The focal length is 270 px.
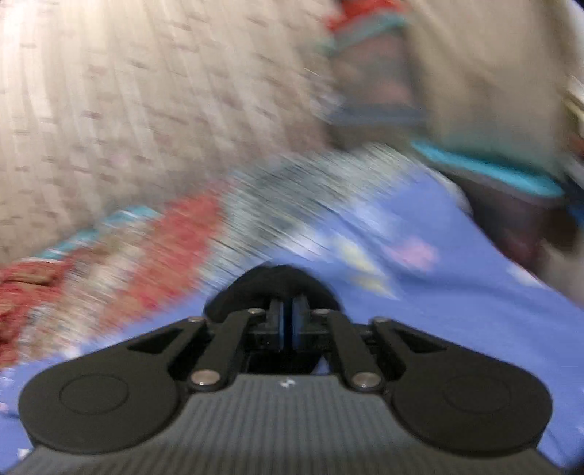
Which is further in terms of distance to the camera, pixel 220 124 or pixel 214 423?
pixel 220 124

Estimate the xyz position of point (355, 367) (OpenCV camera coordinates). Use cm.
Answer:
(1.6, 3.1, 6.1)

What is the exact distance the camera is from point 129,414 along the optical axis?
4.1cm

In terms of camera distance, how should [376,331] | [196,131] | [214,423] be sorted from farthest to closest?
[196,131], [376,331], [214,423]

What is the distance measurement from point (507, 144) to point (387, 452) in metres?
0.554

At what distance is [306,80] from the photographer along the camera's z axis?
2.996ft

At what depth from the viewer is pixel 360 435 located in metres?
0.040

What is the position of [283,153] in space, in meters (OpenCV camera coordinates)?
(-0.035, -0.351, 1.029)

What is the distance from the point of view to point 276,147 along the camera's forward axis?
1.012 m

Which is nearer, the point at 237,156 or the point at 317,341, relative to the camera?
the point at 317,341

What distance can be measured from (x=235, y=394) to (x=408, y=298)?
0.365 meters

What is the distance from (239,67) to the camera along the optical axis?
84.5 centimetres

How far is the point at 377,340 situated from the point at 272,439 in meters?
0.049

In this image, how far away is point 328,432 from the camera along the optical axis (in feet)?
0.138

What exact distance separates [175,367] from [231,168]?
3.336 ft

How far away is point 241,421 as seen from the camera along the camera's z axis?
0.147 feet

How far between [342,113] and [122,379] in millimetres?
1119

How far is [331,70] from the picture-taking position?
91.0 cm

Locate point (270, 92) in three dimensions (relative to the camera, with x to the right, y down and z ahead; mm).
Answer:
(-82, -568, 912)

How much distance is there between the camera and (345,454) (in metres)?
0.036

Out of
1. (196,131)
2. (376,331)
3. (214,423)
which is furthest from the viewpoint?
(196,131)

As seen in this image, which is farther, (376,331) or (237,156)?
(237,156)
